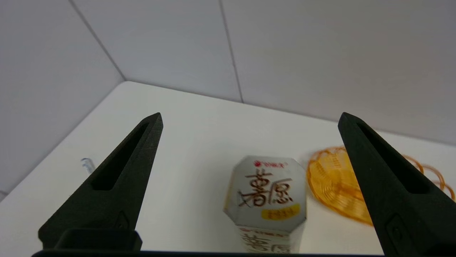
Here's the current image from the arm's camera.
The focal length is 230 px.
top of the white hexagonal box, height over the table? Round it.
Its top is 22 centimetres up.
